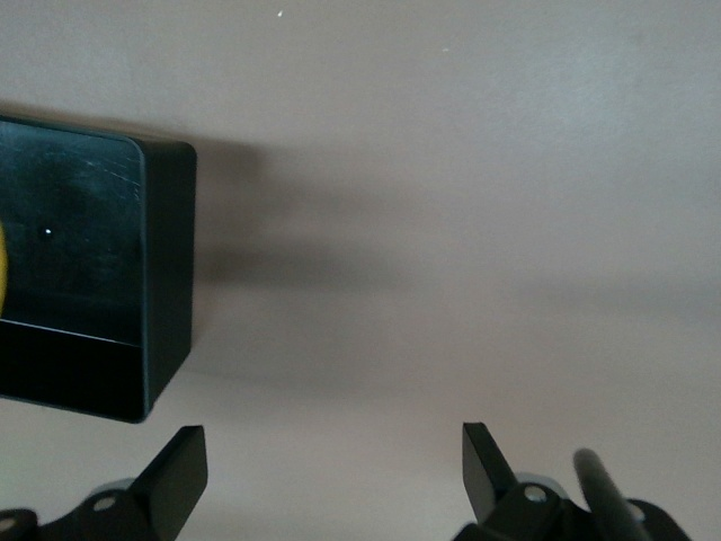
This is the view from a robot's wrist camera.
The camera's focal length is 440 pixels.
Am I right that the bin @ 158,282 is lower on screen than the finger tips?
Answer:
no
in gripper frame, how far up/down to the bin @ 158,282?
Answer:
up by 3.0 cm
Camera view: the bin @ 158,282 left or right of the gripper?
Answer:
left
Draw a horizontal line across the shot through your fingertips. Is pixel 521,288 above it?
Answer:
yes
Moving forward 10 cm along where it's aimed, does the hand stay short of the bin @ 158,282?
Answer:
yes
